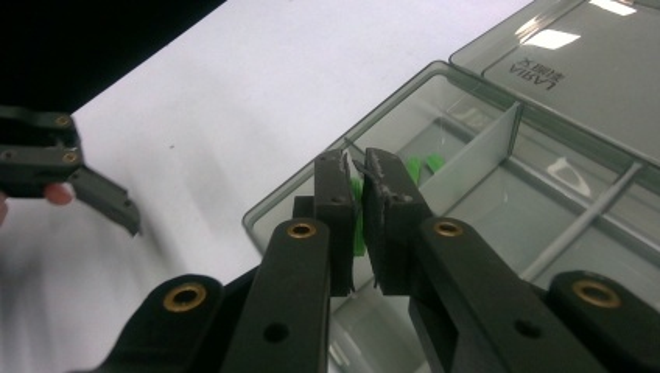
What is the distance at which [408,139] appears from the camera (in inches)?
7.86

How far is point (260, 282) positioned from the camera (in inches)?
2.39

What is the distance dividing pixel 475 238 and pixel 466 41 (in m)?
0.203

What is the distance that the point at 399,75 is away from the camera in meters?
0.233

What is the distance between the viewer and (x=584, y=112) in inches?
6.98

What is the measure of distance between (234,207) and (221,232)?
0.018 meters

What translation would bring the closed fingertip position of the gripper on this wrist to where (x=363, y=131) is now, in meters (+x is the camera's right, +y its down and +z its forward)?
(0.008, -0.036, 0.057)

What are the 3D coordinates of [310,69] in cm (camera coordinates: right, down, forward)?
(-1.4, -9.3, 26.5)

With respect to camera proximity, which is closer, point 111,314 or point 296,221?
point 296,221

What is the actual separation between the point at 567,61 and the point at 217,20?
314 millimetres

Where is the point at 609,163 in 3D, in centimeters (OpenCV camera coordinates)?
(11.2, -0.9, 13.3)

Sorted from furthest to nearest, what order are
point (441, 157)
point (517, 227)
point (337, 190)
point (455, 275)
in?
point (441, 157), point (517, 227), point (337, 190), point (455, 275)

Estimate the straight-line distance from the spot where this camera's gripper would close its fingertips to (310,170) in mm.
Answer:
58

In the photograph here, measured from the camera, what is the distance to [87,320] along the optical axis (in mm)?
212

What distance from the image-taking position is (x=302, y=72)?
10.47 inches

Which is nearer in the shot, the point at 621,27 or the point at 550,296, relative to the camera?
the point at 550,296

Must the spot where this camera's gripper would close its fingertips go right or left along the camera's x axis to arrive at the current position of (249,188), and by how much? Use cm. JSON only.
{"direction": "left", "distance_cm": 6.1}

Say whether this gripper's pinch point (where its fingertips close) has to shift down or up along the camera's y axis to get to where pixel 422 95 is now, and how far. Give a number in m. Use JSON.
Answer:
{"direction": "up", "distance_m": 0.058}

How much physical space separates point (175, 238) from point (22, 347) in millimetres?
119

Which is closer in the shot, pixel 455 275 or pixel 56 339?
pixel 455 275

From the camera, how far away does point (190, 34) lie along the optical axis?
1.149 feet

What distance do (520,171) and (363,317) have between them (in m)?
0.109

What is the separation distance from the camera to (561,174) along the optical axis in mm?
166

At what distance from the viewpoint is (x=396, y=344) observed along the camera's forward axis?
15.1 centimetres

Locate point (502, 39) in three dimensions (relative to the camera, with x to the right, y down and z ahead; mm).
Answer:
(113, -97, 219)

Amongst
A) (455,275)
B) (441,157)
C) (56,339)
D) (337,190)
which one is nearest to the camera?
(455,275)

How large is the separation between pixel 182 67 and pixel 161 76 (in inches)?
0.95
